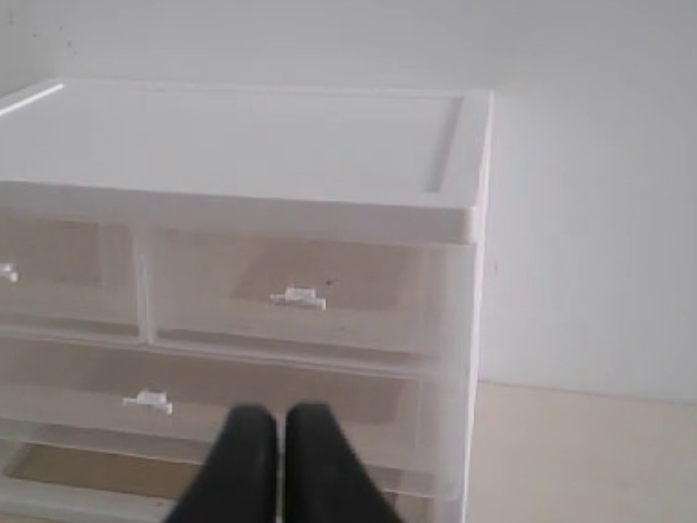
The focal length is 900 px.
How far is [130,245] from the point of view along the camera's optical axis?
0.476m

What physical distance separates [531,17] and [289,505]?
1.839 ft

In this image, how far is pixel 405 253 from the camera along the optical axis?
0.451 m

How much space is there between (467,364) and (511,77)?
0.241 meters

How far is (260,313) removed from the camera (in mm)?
486

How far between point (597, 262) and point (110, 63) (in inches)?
15.68

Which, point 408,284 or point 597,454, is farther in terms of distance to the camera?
point 597,454

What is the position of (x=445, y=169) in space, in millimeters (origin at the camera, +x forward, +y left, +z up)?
(480, -51, 49)

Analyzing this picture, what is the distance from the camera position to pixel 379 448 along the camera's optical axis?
1.659ft

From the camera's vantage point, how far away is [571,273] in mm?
681

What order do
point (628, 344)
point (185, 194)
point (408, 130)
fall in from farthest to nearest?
point (628, 344)
point (408, 130)
point (185, 194)

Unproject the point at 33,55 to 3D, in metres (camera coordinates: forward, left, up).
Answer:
(0.702, 0.251, 0.164)

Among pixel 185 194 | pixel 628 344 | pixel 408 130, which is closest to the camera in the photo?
pixel 185 194

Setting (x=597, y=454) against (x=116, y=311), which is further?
(x=597, y=454)

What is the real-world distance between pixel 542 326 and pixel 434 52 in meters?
0.227

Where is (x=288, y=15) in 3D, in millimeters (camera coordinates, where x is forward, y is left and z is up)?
(644, 44, 178)

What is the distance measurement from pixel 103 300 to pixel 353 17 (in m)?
0.277

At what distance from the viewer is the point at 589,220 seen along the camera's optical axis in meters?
0.661

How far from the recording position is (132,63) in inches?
27.01

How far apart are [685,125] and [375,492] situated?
583mm

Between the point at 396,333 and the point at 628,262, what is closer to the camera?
the point at 396,333

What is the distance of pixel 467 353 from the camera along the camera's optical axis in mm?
476

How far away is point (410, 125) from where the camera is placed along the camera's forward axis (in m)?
0.570
